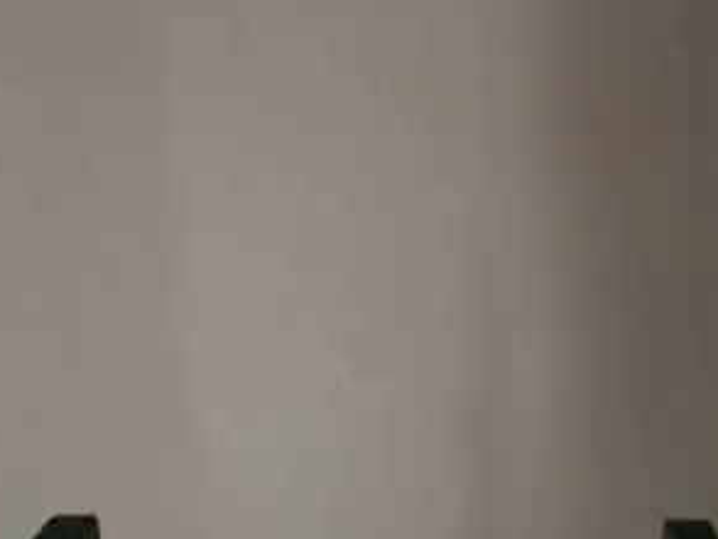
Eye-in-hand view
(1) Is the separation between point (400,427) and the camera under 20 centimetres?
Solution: No
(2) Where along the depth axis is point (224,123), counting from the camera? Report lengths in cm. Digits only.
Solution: 58.1
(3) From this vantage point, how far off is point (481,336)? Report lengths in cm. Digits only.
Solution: 58.8
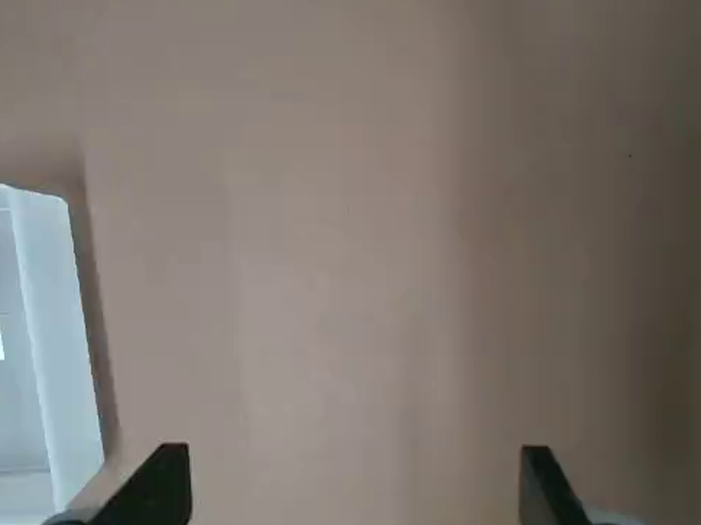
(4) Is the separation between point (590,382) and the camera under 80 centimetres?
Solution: Yes
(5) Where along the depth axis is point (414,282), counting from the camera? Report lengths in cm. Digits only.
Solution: 59.3
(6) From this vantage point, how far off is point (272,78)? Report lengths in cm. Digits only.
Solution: 59.0
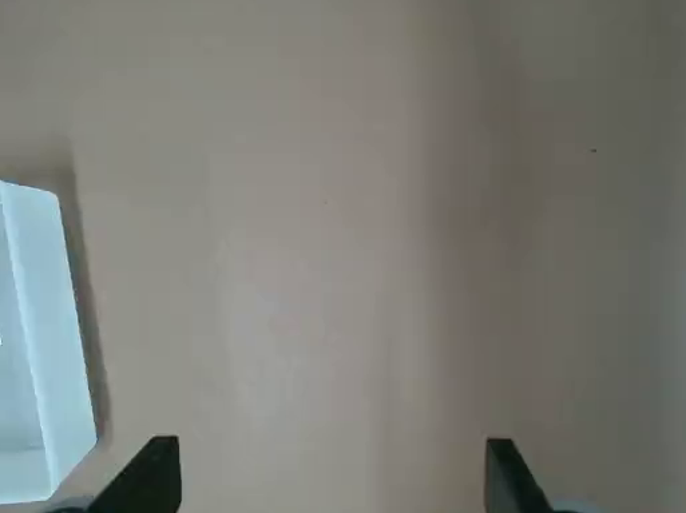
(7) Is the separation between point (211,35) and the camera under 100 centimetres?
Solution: Yes
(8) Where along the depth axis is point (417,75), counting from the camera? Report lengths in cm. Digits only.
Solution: 56.3
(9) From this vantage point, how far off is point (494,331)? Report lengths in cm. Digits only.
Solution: 57.9
